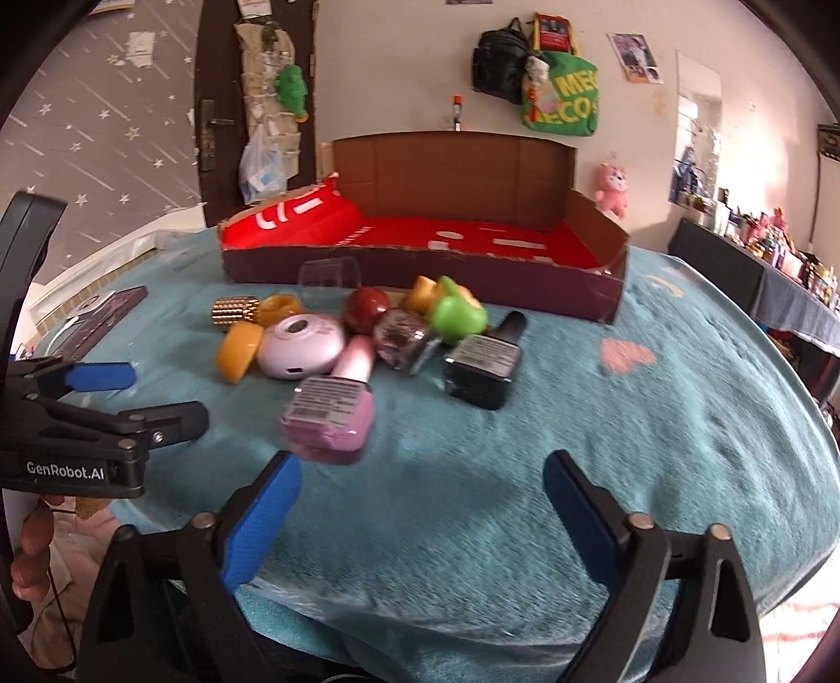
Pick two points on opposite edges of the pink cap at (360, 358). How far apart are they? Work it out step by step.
Physical size ≈ 1.9 cm
Endpoints: (341, 353), (374, 363)
Size in pixels = √((374 − 341)² + (363 − 353)²) = 34 px
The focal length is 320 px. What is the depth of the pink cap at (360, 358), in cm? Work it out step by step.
Distance from the camera = focal length × physical size ÷ size in pixels = 320 × 1.9 ÷ 34 = 17.9 cm
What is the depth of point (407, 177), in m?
0.421
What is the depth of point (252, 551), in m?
0.068
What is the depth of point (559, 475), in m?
0.094
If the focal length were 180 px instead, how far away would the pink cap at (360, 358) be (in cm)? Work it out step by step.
Distance from the camera = focal length × physical size ÷ size in pixels = 180 × 1.9 ÷ 34 = 10.1 cm
